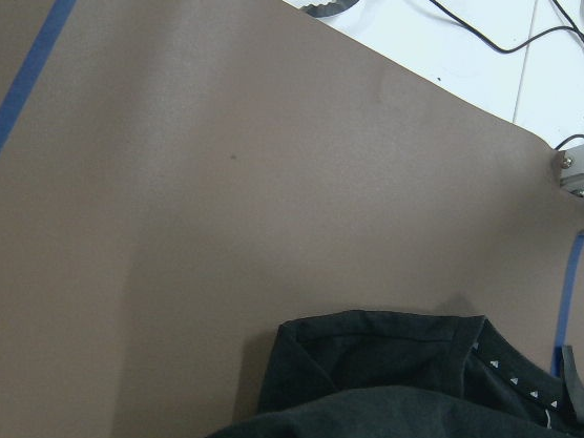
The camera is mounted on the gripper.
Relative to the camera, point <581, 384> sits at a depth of 37 centimetres.
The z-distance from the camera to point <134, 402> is 26 centimetres.
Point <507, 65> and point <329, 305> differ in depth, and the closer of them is point <329, 305>.
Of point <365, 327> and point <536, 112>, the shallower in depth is point <365, 327>.
